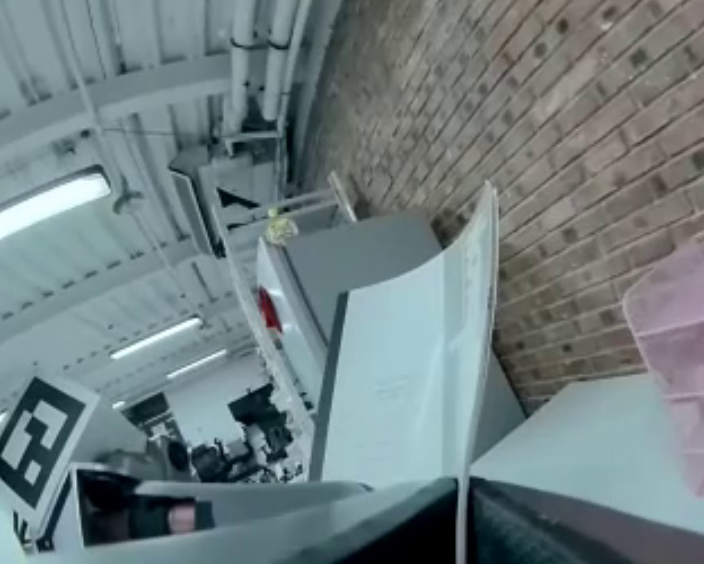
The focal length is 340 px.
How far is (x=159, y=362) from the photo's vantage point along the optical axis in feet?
15.104

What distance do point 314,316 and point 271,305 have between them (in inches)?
8.71

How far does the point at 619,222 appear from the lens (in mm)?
571

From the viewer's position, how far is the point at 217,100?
2041 millimetres

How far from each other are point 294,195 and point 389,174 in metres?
1.501

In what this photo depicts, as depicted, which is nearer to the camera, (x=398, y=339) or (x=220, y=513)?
(x=220, y=513)

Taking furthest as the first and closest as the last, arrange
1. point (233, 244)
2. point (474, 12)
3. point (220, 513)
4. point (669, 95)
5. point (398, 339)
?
point (233, 244) > point (474, 12) > point (669, 95) > point (398, 339) > point (220, 513)

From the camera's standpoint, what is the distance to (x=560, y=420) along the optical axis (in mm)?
643

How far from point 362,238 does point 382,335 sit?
34.14 inches

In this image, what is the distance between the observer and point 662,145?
1.451ft

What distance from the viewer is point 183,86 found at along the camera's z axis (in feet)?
5.286

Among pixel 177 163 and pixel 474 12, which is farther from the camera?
pixel 177 163

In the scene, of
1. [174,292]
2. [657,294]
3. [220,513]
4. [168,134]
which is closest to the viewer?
[220,513]

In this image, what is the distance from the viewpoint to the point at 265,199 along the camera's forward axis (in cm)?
261.8

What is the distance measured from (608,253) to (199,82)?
1.915 m

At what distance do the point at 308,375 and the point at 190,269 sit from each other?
3222mm

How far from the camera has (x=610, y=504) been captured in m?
0.316

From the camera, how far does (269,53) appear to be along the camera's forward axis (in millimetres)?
1449

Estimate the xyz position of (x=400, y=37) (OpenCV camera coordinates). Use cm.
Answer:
(11.3, -83.2, 104.6)

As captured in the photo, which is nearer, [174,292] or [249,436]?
[174,292]

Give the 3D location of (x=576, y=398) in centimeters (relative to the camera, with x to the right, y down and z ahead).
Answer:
(55.8, 29.7, 70.0)

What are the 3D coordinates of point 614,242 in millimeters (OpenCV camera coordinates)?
(561, -103, 594)

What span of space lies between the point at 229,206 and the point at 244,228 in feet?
2.427
